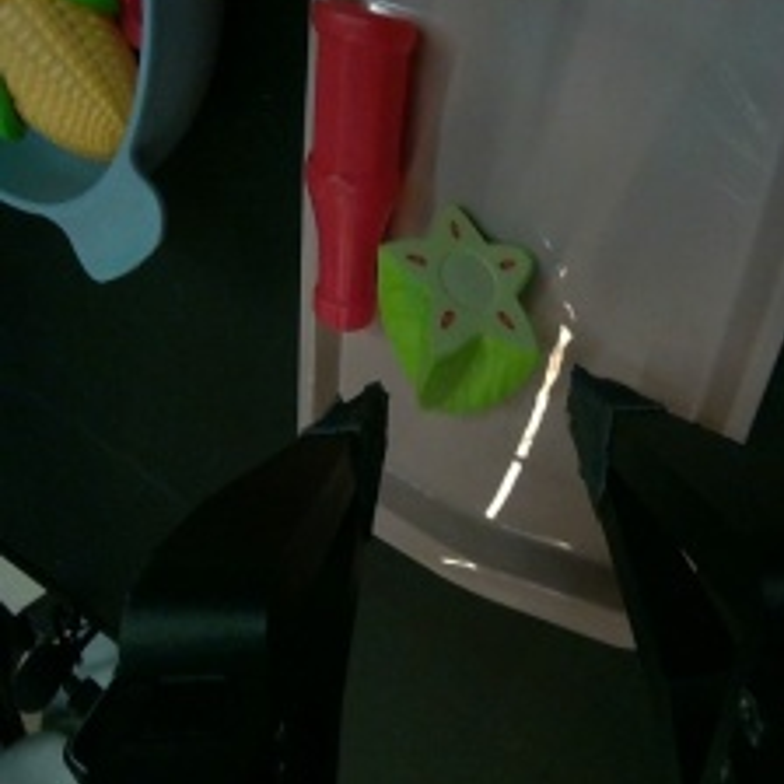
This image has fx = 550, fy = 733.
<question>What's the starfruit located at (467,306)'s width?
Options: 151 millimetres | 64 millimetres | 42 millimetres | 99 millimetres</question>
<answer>42 millimetres</answer>
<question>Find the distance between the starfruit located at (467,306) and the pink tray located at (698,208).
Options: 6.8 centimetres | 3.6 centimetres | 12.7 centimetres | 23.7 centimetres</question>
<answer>6.8 centimetres</answer>
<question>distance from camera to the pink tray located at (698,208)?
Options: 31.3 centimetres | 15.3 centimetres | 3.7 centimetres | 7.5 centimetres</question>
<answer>15.3 centimetres</answer>
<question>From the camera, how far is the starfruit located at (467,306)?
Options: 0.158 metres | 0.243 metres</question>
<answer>0.158 metres</answer>
